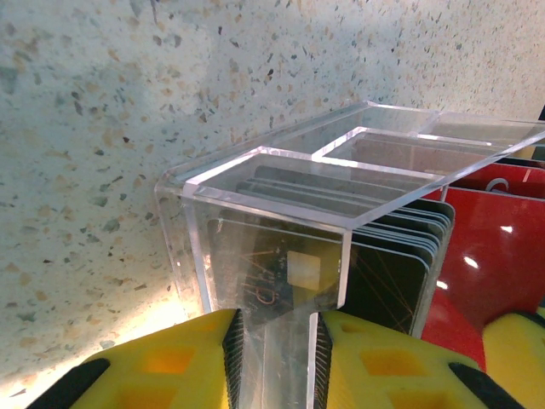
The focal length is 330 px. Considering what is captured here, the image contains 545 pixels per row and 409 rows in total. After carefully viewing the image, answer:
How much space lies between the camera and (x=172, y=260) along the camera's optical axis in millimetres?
95

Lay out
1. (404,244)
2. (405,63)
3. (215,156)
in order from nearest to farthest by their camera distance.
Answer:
(404,244), (215,156), (405,63)

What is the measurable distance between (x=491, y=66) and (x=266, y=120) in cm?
22.5

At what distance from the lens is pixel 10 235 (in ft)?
0.212

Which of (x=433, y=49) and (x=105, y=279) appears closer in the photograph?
(x=105, y=279)

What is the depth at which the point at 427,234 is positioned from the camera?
74 millimetres

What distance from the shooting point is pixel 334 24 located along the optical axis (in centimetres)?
10.8

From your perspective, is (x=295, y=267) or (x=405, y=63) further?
(x=405, y=63)

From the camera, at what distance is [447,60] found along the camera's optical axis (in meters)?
0.180

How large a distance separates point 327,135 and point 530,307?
0.266 feet

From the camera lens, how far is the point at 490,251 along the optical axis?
9.8cm

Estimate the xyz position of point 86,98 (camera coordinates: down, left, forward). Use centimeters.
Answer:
(-2.1, 3.7, 6.6)

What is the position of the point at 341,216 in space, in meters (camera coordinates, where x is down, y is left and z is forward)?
(0.003, -0.014, 0.069)

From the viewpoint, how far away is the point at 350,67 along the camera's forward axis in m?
0.122

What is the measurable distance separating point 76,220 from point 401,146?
0.291 ft

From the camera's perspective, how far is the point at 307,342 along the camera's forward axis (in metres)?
0.086

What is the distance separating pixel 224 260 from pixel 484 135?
0.092m
